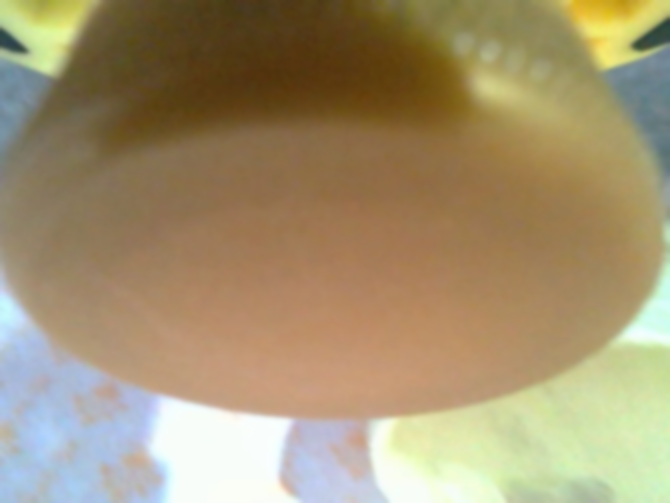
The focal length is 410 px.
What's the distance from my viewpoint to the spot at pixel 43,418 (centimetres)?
approx. 42.4 centimetres

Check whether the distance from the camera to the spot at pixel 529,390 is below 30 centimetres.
no

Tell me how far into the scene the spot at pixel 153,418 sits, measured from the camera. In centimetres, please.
approx. 43.8 centimetres

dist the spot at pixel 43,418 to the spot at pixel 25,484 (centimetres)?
approx. 6.6 centimetres

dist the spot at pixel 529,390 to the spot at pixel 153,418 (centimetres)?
approx. 40.1 centimetres

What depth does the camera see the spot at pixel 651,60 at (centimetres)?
approx. 37.7 centimetres

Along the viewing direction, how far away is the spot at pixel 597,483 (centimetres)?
approx. 35.5 centimetres

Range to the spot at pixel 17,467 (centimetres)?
approx. 38.6 centimetres

